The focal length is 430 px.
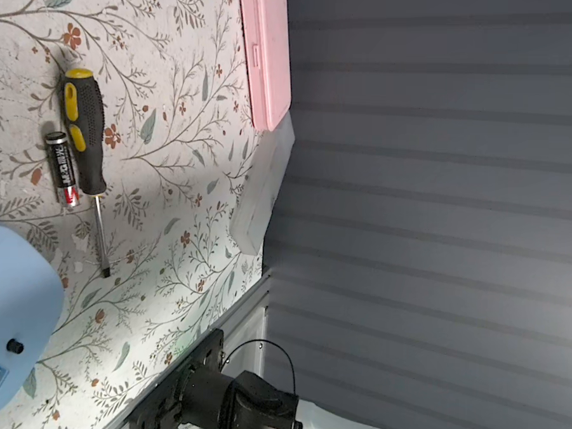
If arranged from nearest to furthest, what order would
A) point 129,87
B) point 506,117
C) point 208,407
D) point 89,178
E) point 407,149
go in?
1. point 89,178
2. point 129,87
3. point 208,407
4. point 506,117
5. point 407,149

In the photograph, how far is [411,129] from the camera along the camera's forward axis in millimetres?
652

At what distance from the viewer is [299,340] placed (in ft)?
2.593

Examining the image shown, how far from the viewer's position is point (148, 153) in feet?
1.226

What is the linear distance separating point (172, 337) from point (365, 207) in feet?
1.206

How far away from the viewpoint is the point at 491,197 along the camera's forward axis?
2.092 ft

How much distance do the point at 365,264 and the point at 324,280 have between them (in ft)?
0.245

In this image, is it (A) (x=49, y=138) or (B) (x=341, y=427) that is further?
(B) (x=341, y=427)

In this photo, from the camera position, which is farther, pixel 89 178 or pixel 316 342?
pixel 316 342

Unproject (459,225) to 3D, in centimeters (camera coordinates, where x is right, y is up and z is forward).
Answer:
(24.0, -1.7, 65.9)

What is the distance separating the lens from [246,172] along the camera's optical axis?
0.596m

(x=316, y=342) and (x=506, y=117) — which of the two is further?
(x=316, y=342)

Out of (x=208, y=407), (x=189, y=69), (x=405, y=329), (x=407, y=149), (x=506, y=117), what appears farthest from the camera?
(x=405, y=329)

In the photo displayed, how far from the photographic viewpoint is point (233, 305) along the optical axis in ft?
2.042

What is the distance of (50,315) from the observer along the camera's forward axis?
23.7 centimetres

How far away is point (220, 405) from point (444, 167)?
1.423 feet

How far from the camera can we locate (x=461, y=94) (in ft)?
2.039

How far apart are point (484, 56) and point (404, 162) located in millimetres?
156

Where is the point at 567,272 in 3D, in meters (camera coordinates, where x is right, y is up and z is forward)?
(0.364, -0.074, 0.627)

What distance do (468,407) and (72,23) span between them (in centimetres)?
74.0

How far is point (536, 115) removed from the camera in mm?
600

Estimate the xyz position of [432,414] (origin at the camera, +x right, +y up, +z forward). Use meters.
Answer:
(0.234, -0.312, 0.743)

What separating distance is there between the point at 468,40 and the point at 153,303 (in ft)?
1.658
